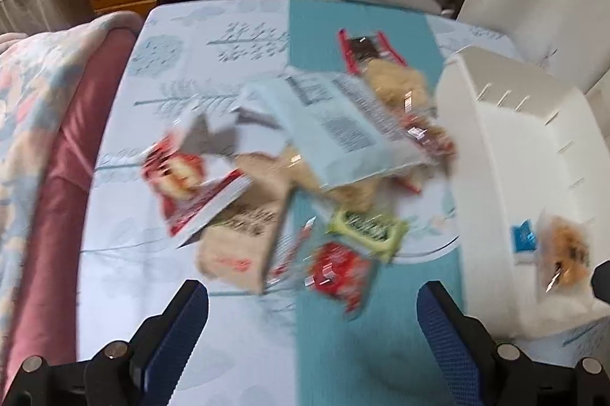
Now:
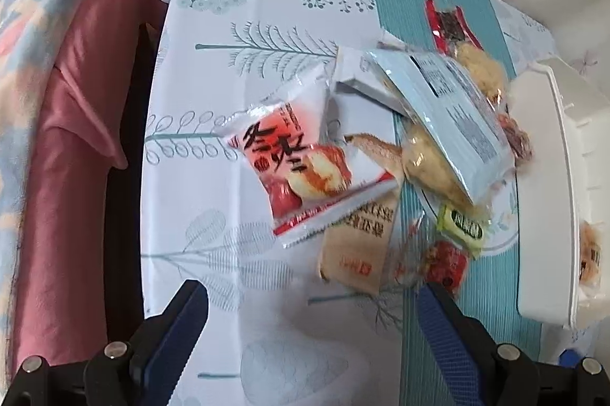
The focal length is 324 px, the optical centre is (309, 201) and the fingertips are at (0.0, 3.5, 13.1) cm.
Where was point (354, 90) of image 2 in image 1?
[249, 119]
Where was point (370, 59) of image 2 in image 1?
[254, 89]
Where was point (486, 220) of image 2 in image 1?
[401, 223]
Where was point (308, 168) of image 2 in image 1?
[170, 171]
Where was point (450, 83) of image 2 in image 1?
[329, 93]
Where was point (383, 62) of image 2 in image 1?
[260, 87]
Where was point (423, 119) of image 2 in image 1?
[286, 126]
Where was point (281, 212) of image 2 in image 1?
[166, 214]
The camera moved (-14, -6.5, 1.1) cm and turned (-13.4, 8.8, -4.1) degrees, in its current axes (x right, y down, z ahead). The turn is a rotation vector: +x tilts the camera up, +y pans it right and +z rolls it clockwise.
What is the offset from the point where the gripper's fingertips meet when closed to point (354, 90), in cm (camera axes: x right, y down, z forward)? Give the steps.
Match in image 1: (249, 119)
Lens distortion: small
Corrected for the turn = (249, 119) rotated by (13.4, -8.8, 4.1) degrees = (197, 19)
Disparity in x = 197 - 354 = -157 px
Pixels from centre = 197 - 309 = -112 px
Depth = (focal length * move right - pixels from centre * move ahead) / disparity = (324 * (-14) - (-112) * 1.1) / (-157) = (-4536 - (-123.2)) / (-157) = -4412.8 / (-157) = 28.1 cm
Right of the camera: about 4.1 cm
Down from the camera: about -10.1 cm
From the fingertips = (right, down, depth) - fingertips = (4.1, -10.1, 28.1) - (0.0, 3.5, 13.1) = (4.1, -13.6, 15.0) cm
Between the fingers? no
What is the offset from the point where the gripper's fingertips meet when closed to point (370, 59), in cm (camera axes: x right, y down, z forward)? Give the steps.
Match in image 1: (254, 89)
Lens distortion: significant, but it mostly cancels in the depth
Corrected for the turn = (254, 89) rotated by (13.4, -8.8, 4.1) degrees = (203, -19)
Disparity in x = 203 - 370 = -167 px
Pixels from centre = 203 - 309 = -106 px
Depth = (focal length * move right - pixels from centre * move ahead) / disparity = (324 * (-14) - (-106) * 1.1) / (-167) = (-4536 - (-116.6)) / (-167) = -4419.4 / (-167) = 26.5 cm
Right of the camera: about 5.4 cm
Down from the camera: about -12.6 cm
From the fingertips = (right, down, depth) - fingertips = (5.4, -12.6, 26.5) - (0.0, 3.5, 13.1) = (5.4, -16.1, 13.4) cm
Between the fingers? no
